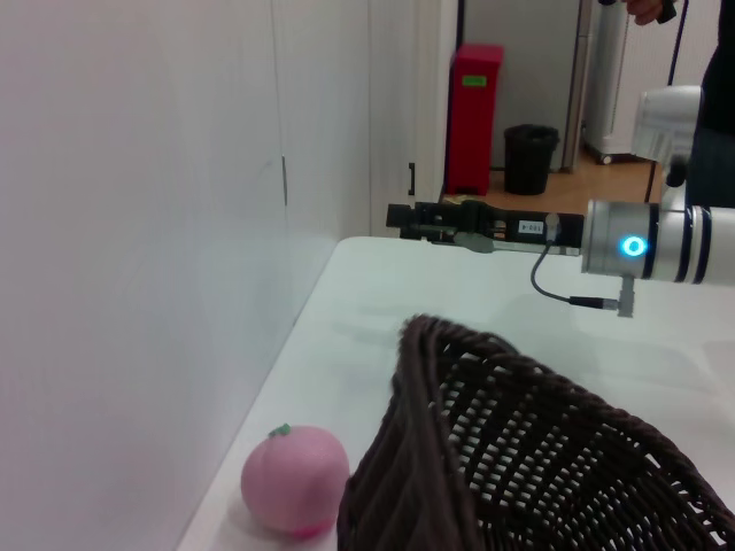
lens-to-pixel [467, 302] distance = 0.684m
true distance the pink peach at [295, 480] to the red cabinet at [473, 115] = 1.902m
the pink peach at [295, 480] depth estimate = 0.392m
